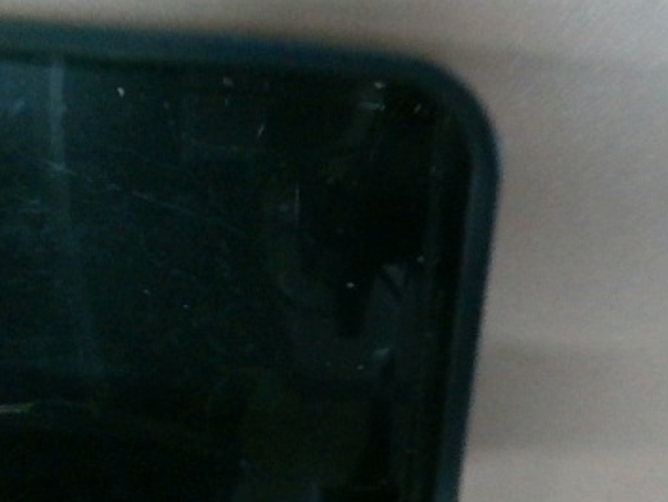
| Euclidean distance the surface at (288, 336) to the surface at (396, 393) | 31 millimeters. |
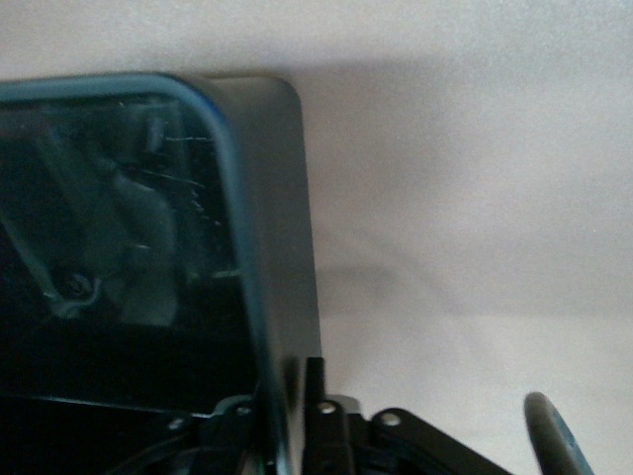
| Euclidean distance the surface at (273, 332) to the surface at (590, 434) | 220 millimeters. |
